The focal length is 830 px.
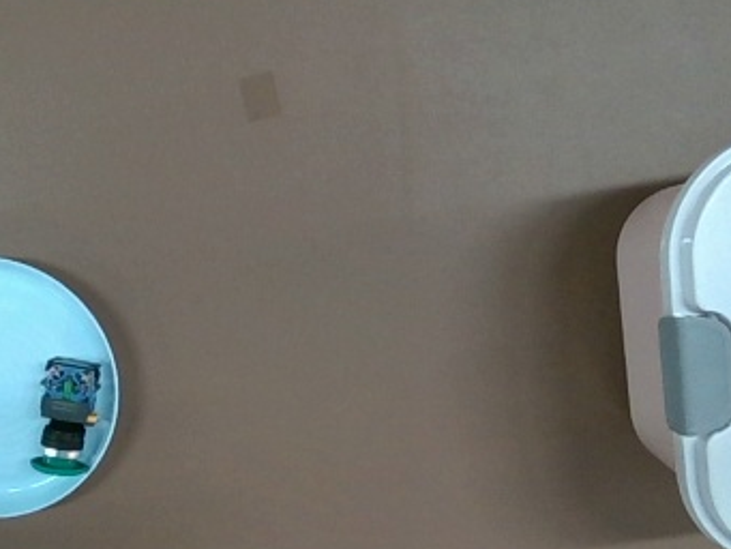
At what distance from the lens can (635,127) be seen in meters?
0.601

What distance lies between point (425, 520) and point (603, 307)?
0.646 ft

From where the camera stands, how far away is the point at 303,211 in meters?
0.579

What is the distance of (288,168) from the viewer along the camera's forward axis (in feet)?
1.892

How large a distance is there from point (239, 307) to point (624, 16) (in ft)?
1.070

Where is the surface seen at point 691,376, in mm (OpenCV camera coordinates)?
(171, 55, 454)

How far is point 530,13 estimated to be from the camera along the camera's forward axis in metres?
0.590

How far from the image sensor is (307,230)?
1.903 ft

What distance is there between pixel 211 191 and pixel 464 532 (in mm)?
305

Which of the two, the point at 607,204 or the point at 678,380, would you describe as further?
the point at 607,204

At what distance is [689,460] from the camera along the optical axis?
46.3 centimetres

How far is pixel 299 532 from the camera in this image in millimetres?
589

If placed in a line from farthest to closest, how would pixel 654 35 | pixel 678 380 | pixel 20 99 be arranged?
pixel 654 35, pixel 20 99, pixel 678 380

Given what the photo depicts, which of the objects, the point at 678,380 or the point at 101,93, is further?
the point at 101,93

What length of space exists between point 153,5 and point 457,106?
21.6 cm

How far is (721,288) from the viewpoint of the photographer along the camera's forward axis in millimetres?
454

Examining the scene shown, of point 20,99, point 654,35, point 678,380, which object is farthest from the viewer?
point 654,35

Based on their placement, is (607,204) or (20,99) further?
(607,204)

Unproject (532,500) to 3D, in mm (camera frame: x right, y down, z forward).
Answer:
(121, 165, 607)

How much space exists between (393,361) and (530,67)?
22.0 cm

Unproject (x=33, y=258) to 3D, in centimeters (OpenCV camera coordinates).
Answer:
(-23.1, -1.2, 56.0)

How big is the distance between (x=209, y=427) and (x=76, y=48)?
27.5cm

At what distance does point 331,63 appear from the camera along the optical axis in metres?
0.577
